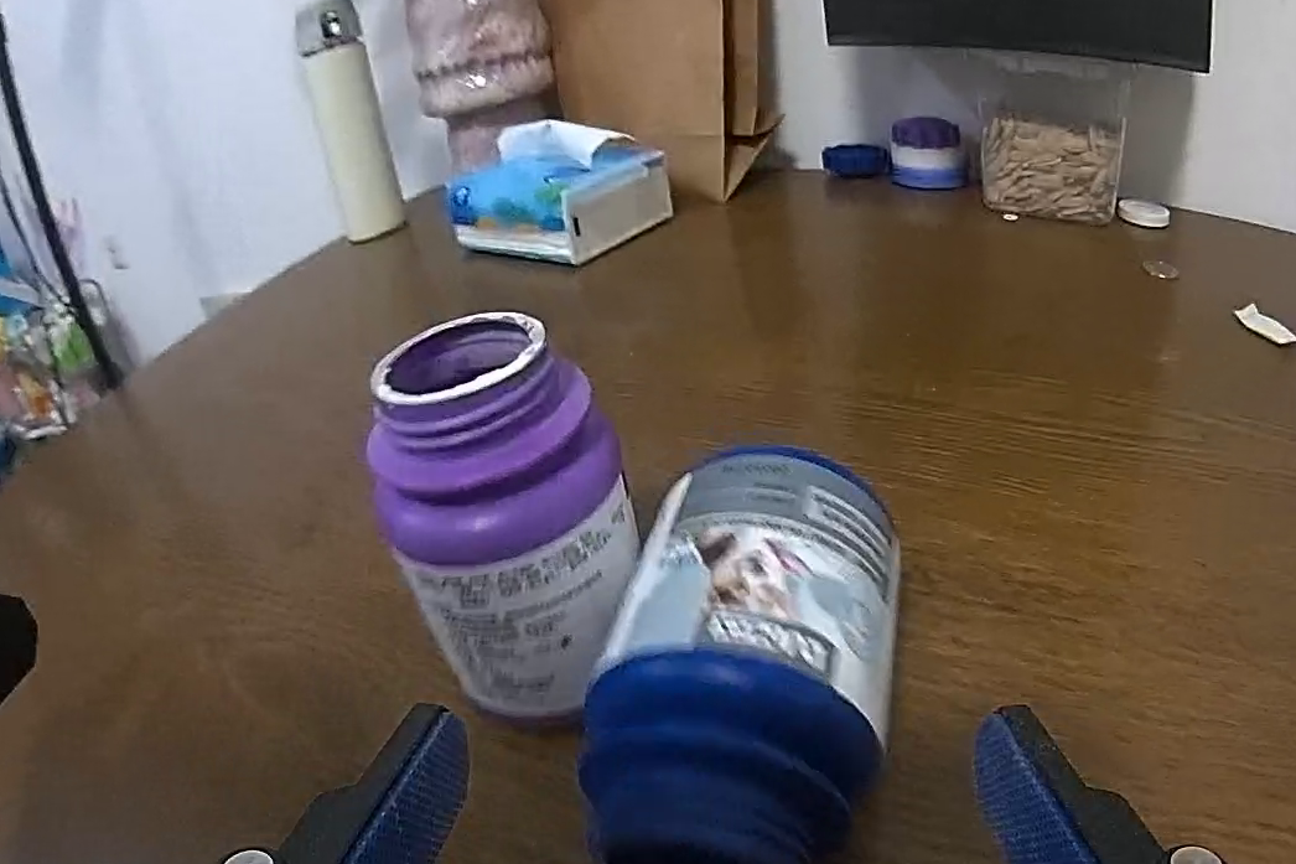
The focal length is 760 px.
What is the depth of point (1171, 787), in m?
0.16
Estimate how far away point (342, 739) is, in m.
0.20
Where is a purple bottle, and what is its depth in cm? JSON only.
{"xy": [502, 503], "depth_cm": 16.0}
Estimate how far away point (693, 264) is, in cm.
44.9
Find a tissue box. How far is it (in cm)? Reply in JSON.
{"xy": [564, 190], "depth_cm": 44.3}
